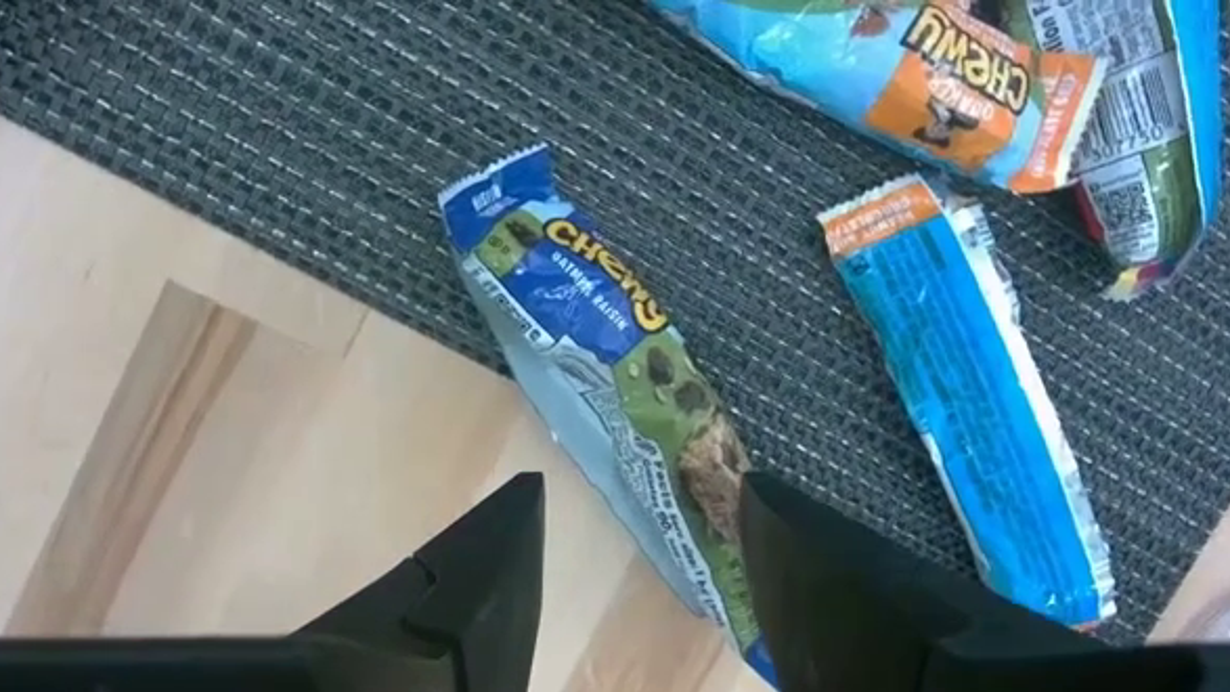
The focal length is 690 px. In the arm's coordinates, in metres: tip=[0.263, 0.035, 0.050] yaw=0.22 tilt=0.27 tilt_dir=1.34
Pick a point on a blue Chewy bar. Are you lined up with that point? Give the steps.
Blue Chewy bar: at (608, 357)
Where the gripper would land: (605, 443)
Offset right in the image ≈ -0.001 m
Offset up in the image ≈ 0.021 m
Image right, in the arm's axes = (cos(yaw), sin(yaw)) = (cos(0.22), sin(0.22)) = (0.976, 0.218)
Image up, in the arm's axes = (-sin(yaw), cos(yaw)) = (-0.218, 0.976)
Move = offset right × image right + offset up × image up = -0.001 × (0.976, 0.218) + 0.021 × (-0.218, 0.976) = (-0.006, 0.020) m
Target = tip + move = (0.263, 0.035) + (-0.006, 0.020) = (0.257, 0.055) m
Length of the move = √((-0.006)² + 0.020²) = 0.021 m
Lined up (within 0.02 m)? 0.021 ≥ 0.02, so no
